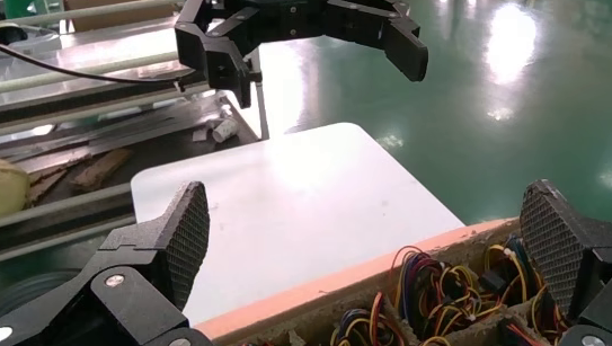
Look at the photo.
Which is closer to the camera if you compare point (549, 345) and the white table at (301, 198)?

point (549, 345)

